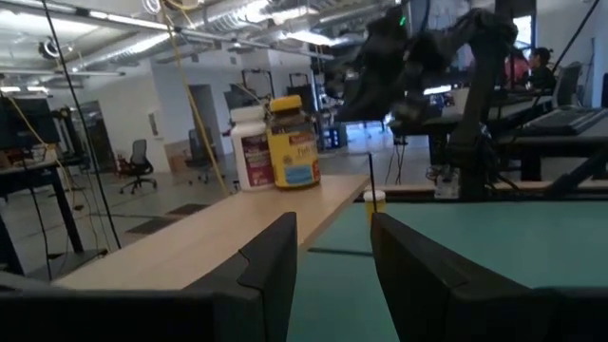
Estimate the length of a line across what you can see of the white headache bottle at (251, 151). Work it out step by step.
Actual size ~ 12.7 cm
Edges: (245, 107), (257, 189)
Size in pixels = sqrt((257 - 245)**2 + (189 - 107)**2) = 83 px
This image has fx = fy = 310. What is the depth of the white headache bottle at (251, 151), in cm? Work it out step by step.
Depth = focal length * actual size / size in pixels = 310 * 12.7 / 83 = 47.4 cm
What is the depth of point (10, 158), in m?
2.24
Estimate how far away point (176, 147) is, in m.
5.24
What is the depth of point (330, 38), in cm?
498.8
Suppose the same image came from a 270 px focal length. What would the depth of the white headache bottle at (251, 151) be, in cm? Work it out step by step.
Depth = focal length * actual size / size in pixels = 270 * 12.7 / 83 = 41.3 cm
